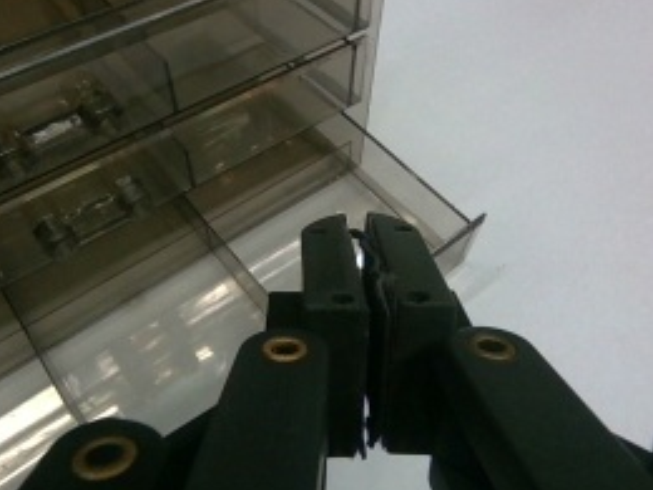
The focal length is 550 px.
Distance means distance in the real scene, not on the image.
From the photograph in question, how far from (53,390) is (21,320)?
29 mm

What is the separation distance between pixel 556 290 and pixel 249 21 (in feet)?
0.50

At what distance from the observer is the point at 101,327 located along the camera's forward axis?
0.20m

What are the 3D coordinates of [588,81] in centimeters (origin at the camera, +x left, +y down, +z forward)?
(-14.1, -8.8, 29.7)

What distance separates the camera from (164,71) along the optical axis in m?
0.15

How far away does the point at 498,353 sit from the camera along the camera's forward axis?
0.08 meters

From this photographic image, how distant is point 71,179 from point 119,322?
0.07 m

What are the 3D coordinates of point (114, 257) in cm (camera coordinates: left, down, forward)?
(8.2, 0.5, 20.8)

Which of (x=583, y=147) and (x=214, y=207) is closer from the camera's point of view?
(x=214, y=207)

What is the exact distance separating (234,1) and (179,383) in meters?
0.12

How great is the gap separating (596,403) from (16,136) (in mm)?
199

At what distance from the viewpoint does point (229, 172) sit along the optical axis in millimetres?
225

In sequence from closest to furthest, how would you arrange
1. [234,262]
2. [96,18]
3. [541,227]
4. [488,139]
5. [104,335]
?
[96,18]
[104,335]
[234,262]
[541,227]
[488,139]

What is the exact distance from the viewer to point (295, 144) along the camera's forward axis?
0.24 metres

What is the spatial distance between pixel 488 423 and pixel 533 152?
227mm

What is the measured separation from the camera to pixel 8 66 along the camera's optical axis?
0.409ft

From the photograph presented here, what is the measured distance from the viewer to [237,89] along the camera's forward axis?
17.4 cm

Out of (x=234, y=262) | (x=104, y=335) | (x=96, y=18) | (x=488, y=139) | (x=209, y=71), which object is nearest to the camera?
(x=96, y=18)

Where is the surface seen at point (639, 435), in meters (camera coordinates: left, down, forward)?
(-0.105, 0.064, 0.187)

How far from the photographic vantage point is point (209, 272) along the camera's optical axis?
0.704 ft

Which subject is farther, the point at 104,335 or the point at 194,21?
the point at 104,335

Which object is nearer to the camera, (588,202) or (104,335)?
(104,335)

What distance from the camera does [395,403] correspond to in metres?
0.08
